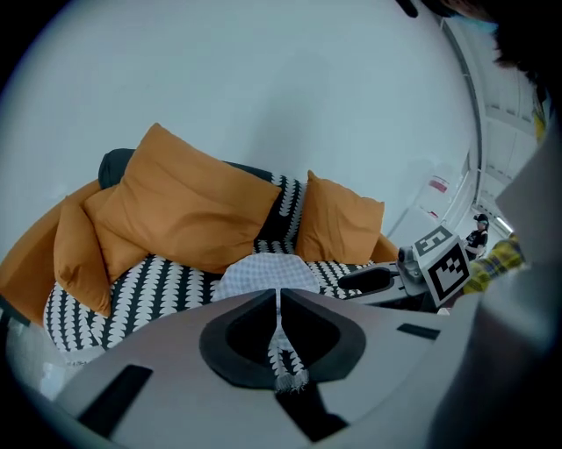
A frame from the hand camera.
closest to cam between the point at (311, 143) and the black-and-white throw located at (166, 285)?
the black-and-white throw located at (166, 285)
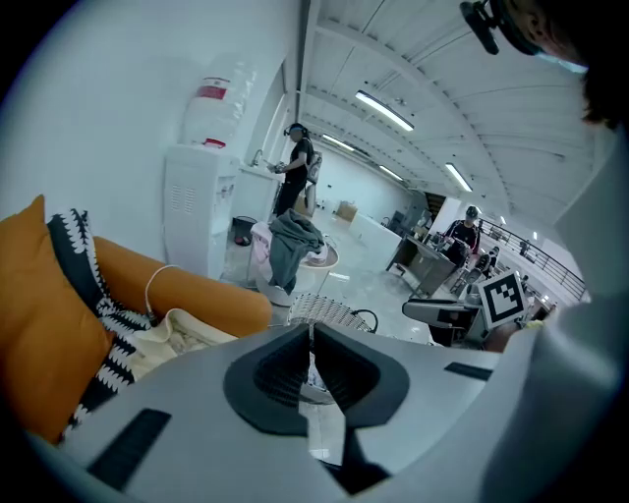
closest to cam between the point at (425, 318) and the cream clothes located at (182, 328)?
the point at (425, 318)
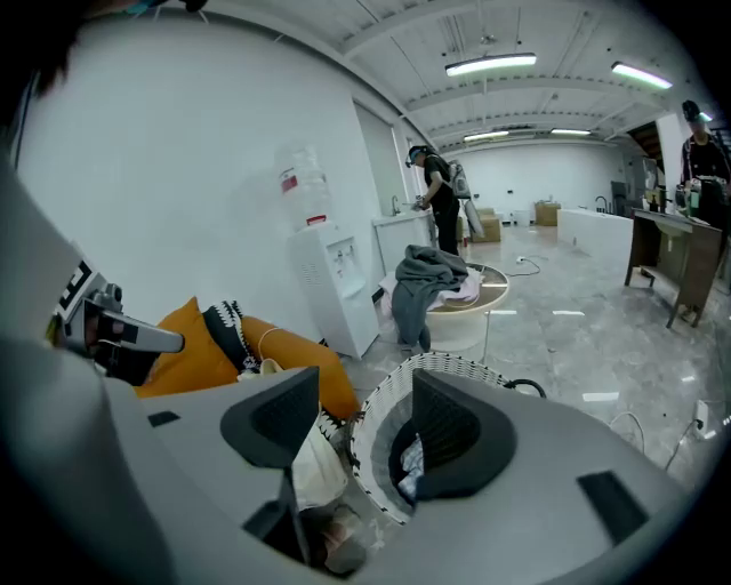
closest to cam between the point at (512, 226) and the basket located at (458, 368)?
the basket located at (458, 368)
